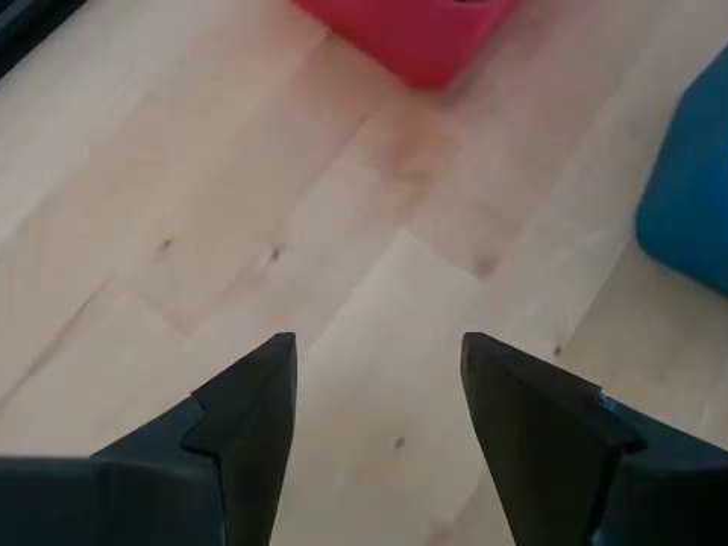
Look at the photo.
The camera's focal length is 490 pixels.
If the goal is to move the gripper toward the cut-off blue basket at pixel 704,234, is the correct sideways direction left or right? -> Right
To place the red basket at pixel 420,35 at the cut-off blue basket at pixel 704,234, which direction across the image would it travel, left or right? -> Right
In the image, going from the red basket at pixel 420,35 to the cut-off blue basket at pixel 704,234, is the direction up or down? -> Down
